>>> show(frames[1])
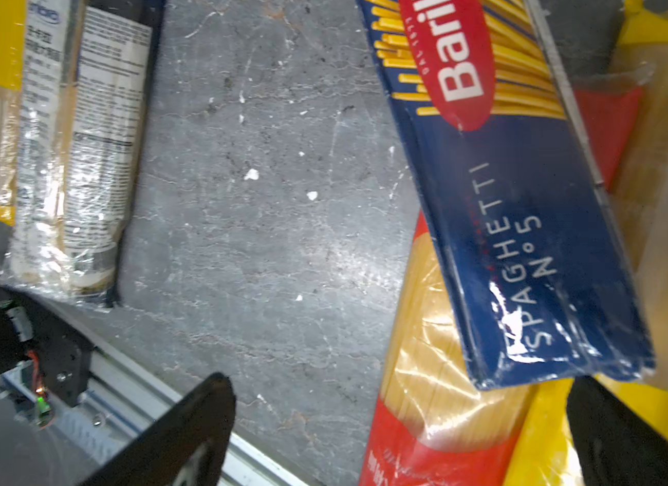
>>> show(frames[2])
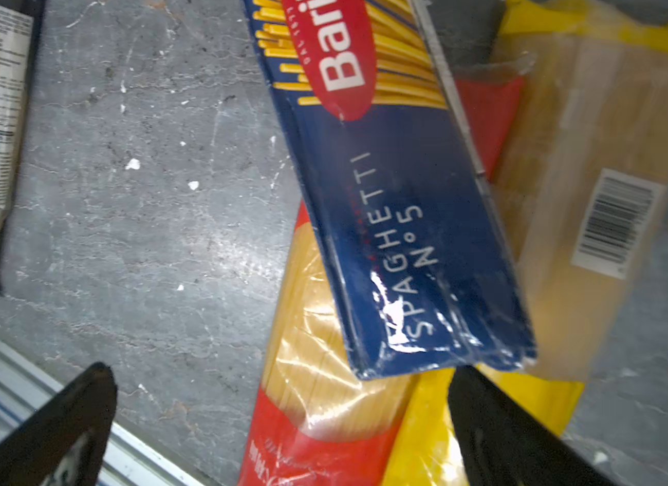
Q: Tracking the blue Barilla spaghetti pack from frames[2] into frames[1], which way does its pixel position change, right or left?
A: right
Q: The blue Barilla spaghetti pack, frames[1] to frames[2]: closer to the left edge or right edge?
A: left edge
